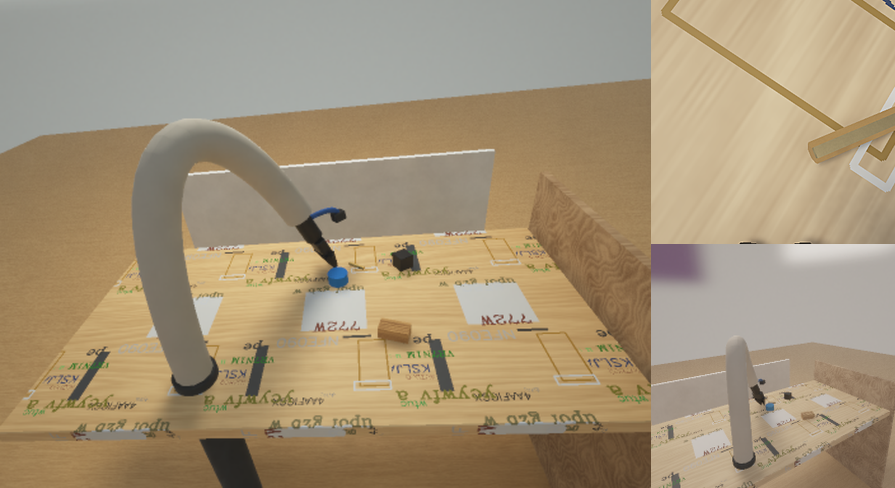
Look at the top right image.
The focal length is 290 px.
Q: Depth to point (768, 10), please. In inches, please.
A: Looks like 5.2 in.
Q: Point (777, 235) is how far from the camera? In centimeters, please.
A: The camera is 12.2 cm from point (777, 235).
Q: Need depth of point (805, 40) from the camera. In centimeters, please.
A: About 13.3 cm from the camera.
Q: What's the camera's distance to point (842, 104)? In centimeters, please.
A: Roughly 13.2 cm from the viewpoint.
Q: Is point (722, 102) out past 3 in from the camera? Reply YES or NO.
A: YES
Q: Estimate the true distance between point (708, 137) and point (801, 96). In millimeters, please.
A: approx 44 mm
